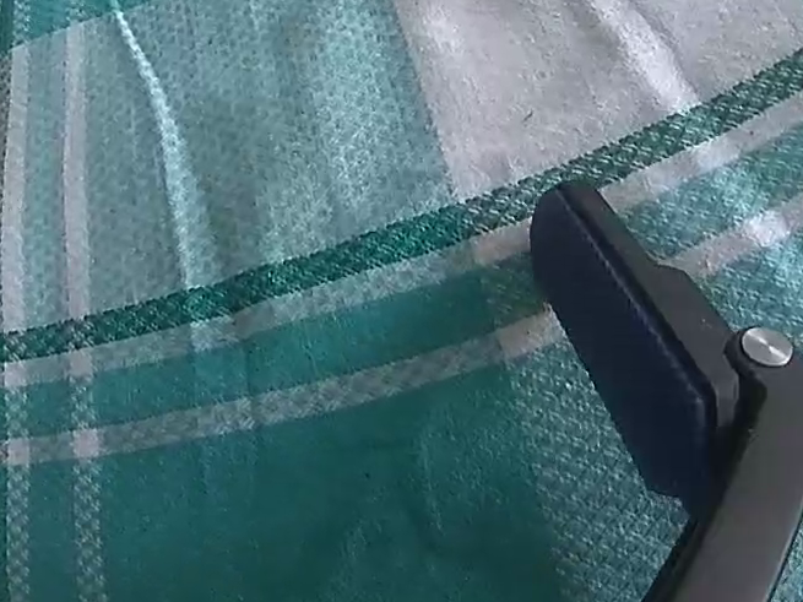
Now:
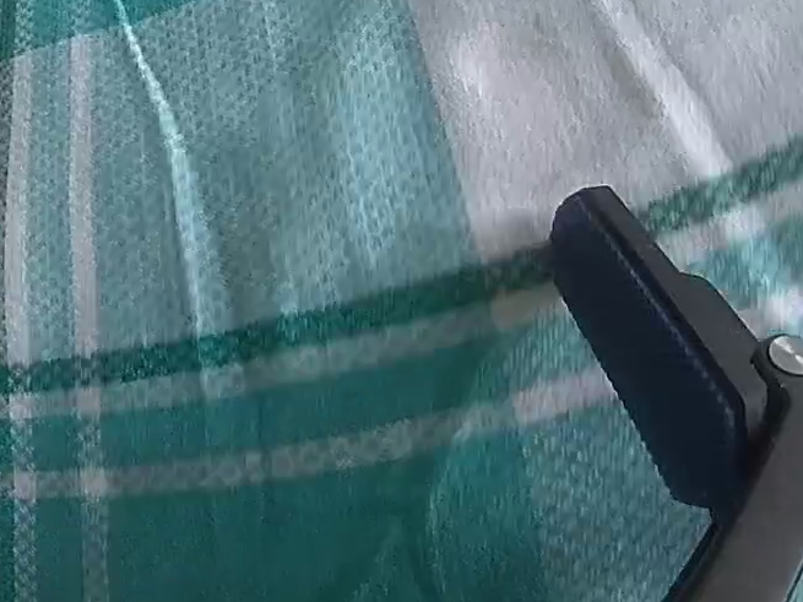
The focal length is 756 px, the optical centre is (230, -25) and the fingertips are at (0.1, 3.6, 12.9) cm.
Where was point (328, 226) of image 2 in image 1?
[311, 178]
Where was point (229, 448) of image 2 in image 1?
[219, 397]
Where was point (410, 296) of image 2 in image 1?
[391, 237]
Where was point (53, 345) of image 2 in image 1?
[47, 311]
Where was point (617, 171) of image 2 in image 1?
[586, 108]
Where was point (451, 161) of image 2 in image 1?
[427, 110]
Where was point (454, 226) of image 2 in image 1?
[431, 169]
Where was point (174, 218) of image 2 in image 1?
[164, 182]
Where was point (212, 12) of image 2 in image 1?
out of view
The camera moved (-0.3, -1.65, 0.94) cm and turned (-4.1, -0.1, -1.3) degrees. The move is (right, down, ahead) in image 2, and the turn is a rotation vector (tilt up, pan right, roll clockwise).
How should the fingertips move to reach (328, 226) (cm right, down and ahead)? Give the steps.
In image 1: (311, 178)
Lens distortion: small
Corrected for the turn = (311, 178) rotated by (4.1, 0.1, 1.3) degrees = (307, 123)
Disparity in y = 123 - 226 = -103 px
Pixels from centre = 123 - (-25) = 148 px
Depth = (focal length · move down - pixels from centre · move ahead) / disparity = (756 · (-1.65) - 148 · 0.94) / (-103) = (-1247.4 - 139.12) / (-103) = -1386.52 / (-103) = 13.5 cm
Right of the camera ≈ 1.8 cm
Down from the camera ≈ 4.7 cm
Offset = (right, down, depth) - fingertips = (1.8, 4.7, 13.5) - (0.1, 3.6, 12.9) = (1.7, 1.1, 0.6) cm
Would closing now pinch that exact spot? maybe
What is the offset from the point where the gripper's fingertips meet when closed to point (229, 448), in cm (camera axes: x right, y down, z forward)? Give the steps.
In image 1: (219, 397)
Lens distortion: too large to triangulate
Depth ≈ 11.0 cm
Right of the camera ≈ 0.0 cm
Down from the camera ≈ 8.0 cm
Offset = (right, down, depth) - fingertips = (0.0, 8.0, 11.0) - (0.1, 3.6, 12.9) = (-0.1, 4.4, -1.9) cm
Would closing now pinch that exact spot? no
